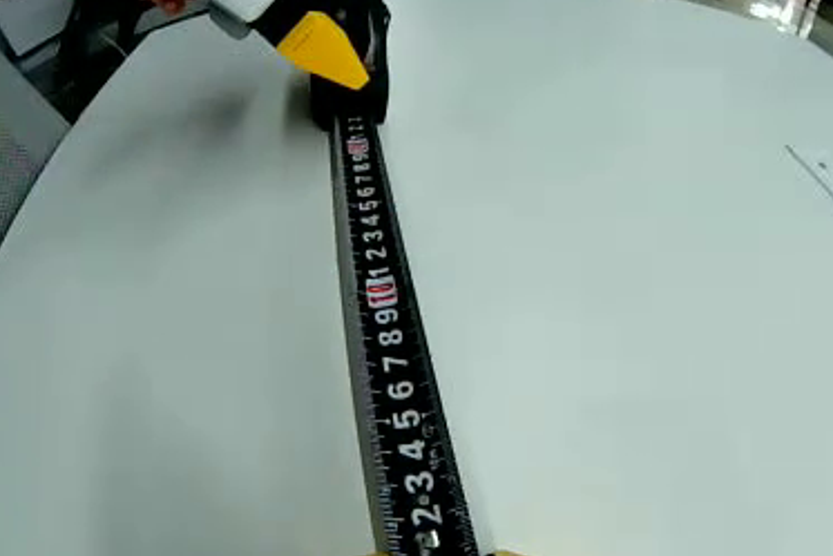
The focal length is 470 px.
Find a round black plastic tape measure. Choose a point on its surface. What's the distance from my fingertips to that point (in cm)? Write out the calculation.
Where the fingertips would meet: pixel (456, 539), depth: about 12.5 cm
Round black plastic tape measure: pixel (416, 487), depth: about 12.2 cm
Forward = object depth - fingertip depth = 12.2 - 12.5 = -0.3 cm
Right of the fingertips: about -1.1 cm
Down from the fingertips: about -1.8 cm
Distance = sqrt(forward^2 + right^2 + down^2) = sqrt((-0.3)^2 + (-1.1)^2 + (-1.8)^2) = 2.1 cm
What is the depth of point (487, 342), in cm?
17.0
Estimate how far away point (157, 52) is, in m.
0.376
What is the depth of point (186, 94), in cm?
29.7
